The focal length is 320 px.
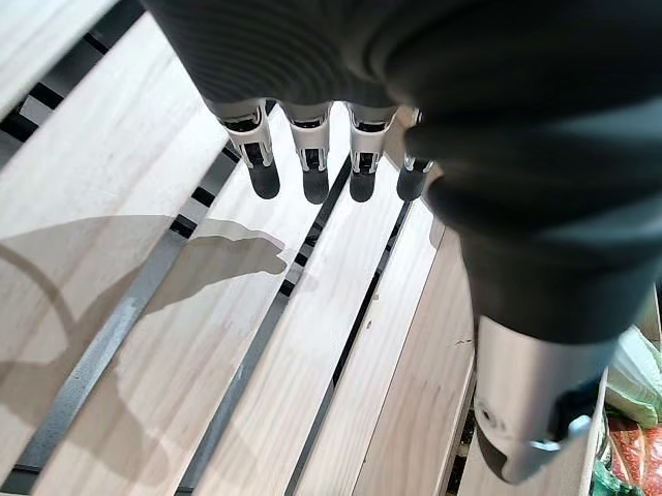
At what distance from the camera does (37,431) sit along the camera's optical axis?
0.13 meters

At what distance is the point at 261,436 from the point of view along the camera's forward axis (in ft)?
0.66

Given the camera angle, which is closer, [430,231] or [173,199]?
[173,199]

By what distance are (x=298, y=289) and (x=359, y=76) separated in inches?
6.15

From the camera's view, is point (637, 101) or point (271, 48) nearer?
point (637, 101)

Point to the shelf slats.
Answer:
(133, 257)

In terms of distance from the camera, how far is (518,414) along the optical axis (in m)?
0.07

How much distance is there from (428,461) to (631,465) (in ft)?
0.96

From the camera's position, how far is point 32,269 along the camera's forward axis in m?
0.13

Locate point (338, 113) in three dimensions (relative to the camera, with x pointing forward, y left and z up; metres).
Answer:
(0.222, 0.000, 0.106)

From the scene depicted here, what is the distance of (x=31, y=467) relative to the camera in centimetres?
13.0

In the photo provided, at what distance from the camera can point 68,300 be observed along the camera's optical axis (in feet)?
0.44

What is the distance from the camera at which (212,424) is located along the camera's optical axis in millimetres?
181

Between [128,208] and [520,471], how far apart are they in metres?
0.17

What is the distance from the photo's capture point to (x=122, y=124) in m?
0.14

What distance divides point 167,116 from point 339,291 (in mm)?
145

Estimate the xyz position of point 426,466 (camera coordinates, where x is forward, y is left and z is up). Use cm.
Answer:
(22.5, -6.1, -13.8)

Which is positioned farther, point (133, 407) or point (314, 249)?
point (314, 249)
